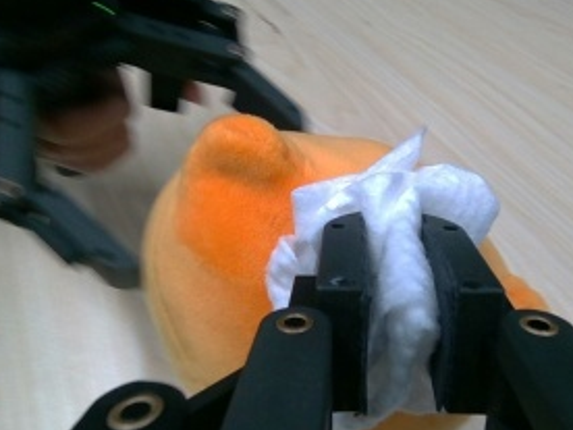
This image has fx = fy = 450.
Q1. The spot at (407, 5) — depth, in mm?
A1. Around 442 mm.

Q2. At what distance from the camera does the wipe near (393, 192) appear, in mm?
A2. It's roughly 95 mm from the lens.

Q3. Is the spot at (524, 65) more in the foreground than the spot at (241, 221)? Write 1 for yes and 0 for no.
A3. 0

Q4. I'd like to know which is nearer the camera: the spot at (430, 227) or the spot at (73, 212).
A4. The spot at (430, 227), it seems.

